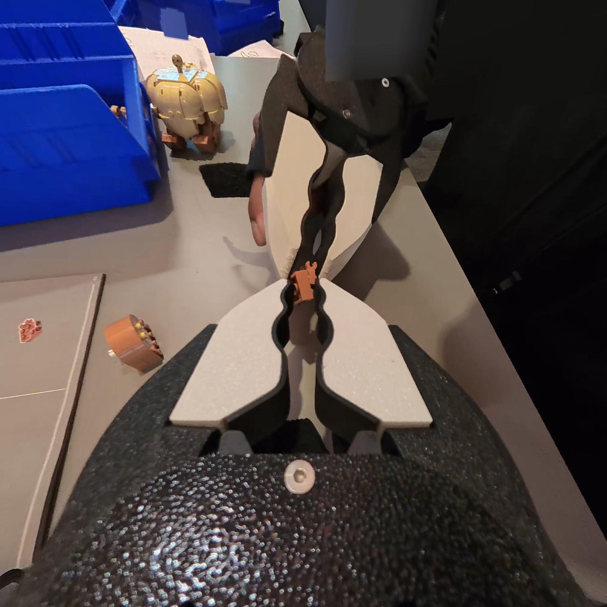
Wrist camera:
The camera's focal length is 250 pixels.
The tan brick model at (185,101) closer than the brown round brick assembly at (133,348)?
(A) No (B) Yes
(A)
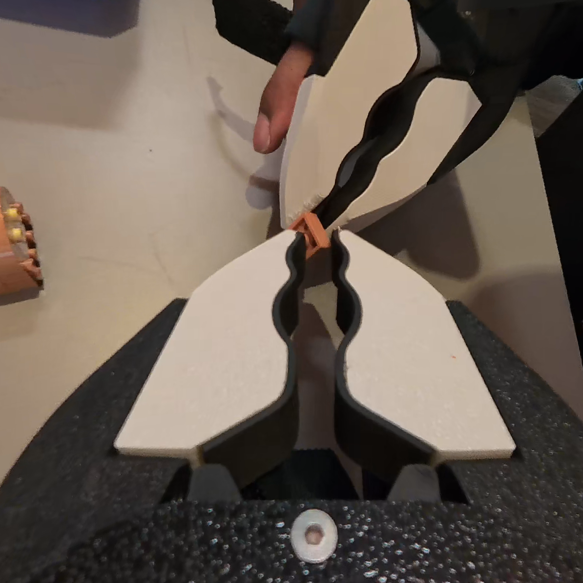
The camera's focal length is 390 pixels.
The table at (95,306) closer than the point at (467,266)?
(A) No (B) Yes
(B)
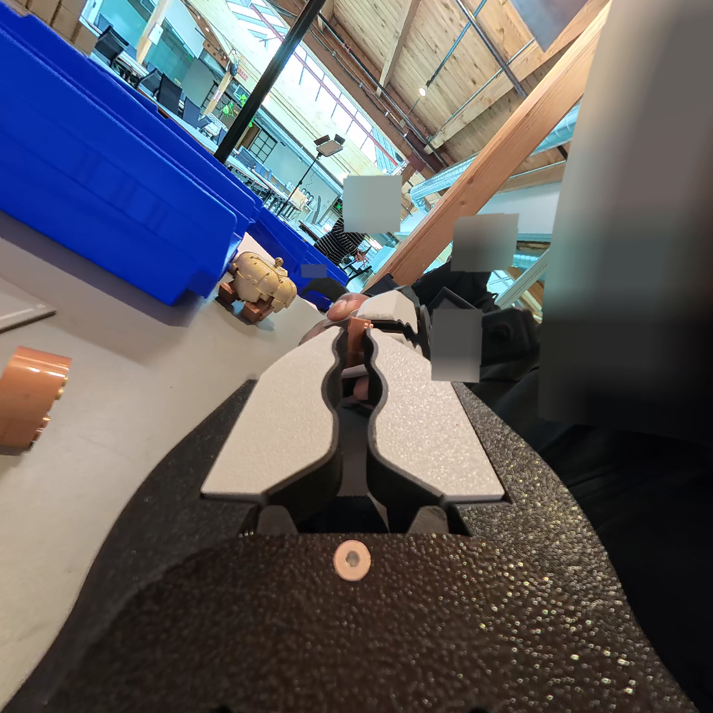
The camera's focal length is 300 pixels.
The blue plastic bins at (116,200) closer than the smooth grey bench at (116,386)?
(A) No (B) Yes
(A)
